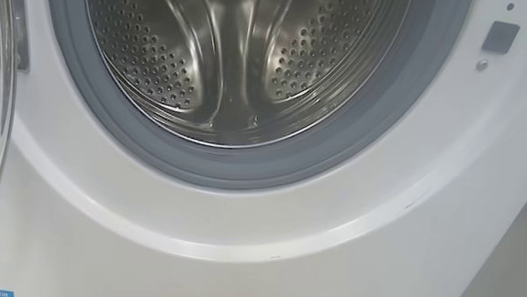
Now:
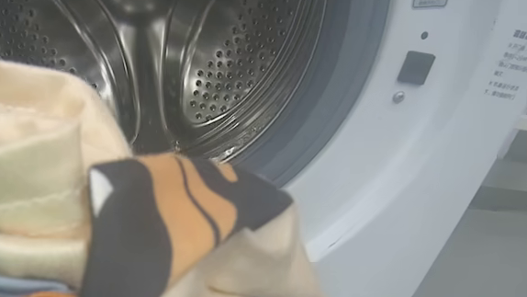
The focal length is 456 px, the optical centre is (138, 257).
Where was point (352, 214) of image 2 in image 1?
[428, 177]
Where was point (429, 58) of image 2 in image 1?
[513, 28]
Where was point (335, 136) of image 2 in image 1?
[417, 101]
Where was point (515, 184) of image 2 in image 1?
out of view
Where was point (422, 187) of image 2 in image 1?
[500, 153]
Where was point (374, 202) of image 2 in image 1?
[451, 166]
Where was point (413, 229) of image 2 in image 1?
[488, 195]
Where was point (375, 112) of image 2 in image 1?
[457, 79]
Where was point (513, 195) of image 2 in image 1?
out of view
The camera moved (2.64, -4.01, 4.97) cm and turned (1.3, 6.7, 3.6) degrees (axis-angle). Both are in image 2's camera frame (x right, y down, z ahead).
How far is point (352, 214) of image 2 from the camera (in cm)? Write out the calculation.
Same point in image 1: (428, 177)
Lens distortion: too large to triangulate
Estimated depth ≈ 38.1 cm
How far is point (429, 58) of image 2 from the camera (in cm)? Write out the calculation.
Same point in image 1: (513, 28)
Lens distortion: too large to triangulate
Estimated depth ≈ 31.1 cm
